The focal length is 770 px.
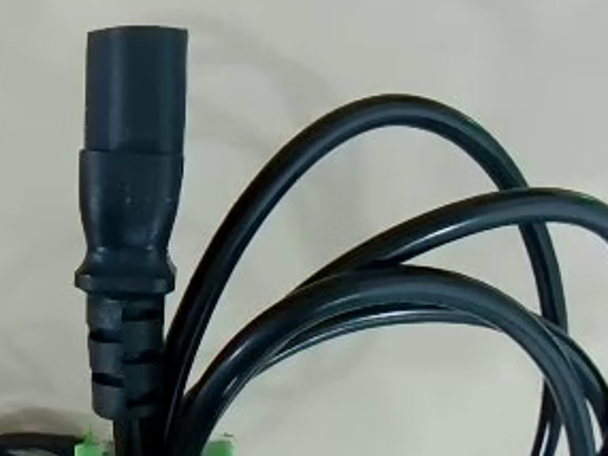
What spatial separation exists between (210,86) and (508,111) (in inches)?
3.97

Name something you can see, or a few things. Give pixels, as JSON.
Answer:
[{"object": "coiled cable", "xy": [129, 197]}]

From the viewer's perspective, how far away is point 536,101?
0.843 feet

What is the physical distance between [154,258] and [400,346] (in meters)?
0.177

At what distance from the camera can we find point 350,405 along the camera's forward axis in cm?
28.4

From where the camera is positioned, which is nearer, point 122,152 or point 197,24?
point 122,152

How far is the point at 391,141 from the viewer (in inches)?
10.20

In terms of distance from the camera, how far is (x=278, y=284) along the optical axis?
271mm

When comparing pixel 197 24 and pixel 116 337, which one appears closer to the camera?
pixel 116 337

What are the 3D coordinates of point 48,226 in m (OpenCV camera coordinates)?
(-0.090, -0.001, 0.263)

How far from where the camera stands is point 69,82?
0.250 metres

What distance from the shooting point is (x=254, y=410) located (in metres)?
0.284

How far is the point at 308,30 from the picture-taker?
0.249 metres

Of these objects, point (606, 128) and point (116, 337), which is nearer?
point (116, 337)

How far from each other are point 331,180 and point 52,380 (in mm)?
129

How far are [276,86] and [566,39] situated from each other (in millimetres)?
101

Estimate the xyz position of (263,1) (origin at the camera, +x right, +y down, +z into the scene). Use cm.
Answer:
(-1.1, -7.4, 24.6)

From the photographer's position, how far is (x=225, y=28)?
0.248 meters
